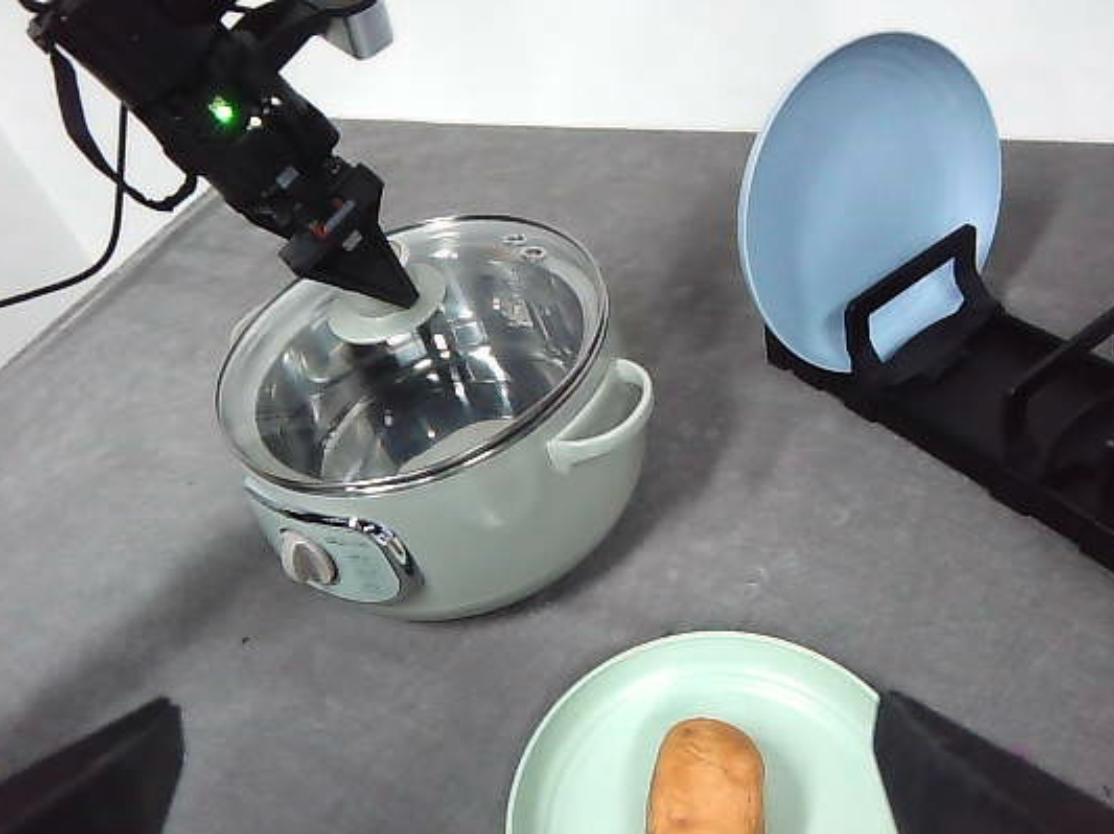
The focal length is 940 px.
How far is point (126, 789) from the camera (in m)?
0.099
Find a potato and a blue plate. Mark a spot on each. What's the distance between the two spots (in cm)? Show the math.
Potato: at (707, 784), depth ≈ 42.0 cm
Blue plate: at (874, 157), depth ≈ 59.6 cm
Offset in the image plane ≈ 36.8 cm
Depth offset = 59.6 − 42.0 = 17.6 cm
Straight-line distance = √(offset in the image plane² + depth offset²) = √(36.8² + 17.6²) = 40.8 cm
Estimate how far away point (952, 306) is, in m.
0.624
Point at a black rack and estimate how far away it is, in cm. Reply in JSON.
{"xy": [1064, 429], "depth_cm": 53.2}
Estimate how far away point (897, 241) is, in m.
0.616
